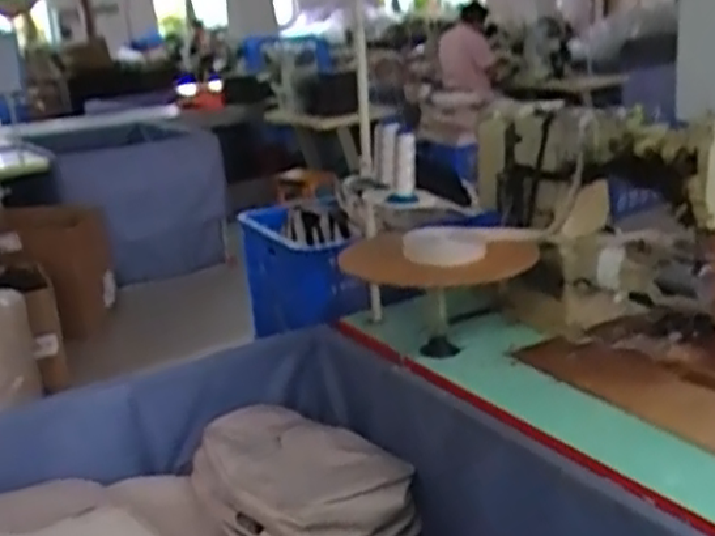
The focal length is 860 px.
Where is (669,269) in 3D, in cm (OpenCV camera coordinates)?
(50.7, 0.3, 139.7)

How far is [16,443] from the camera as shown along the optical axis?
60.37 inches

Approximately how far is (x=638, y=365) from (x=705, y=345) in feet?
0.461

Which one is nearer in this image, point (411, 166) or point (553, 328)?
point (411, 166)

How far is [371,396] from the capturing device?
5.281ft

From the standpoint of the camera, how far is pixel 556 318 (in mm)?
1584

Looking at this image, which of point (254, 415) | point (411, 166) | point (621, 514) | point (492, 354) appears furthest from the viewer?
point (254, 415)

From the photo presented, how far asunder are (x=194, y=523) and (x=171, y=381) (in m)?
0.270

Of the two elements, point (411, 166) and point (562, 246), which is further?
point (562, 246)

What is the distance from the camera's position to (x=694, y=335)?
4.959 feet

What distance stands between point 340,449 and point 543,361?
424 mm

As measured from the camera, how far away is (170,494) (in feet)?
4.933

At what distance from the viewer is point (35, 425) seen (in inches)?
59.35

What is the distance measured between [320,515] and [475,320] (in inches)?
18.58

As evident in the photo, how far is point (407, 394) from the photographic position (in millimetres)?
1548

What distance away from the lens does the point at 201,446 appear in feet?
5.476

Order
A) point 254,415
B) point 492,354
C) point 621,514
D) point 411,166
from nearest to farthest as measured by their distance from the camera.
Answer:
1. point 621,514
2. point 411,166
3. point 492,354
4. point 254,415

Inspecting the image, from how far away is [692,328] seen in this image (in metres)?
1.536

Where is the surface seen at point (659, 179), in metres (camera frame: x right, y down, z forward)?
(0.493, -0.144, 1.404)

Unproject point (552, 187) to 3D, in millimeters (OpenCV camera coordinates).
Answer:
(344, -142, 1520)

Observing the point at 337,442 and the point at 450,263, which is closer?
the point at 450,263

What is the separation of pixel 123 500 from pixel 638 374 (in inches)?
35.29

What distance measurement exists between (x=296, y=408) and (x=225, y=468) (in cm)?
24.6
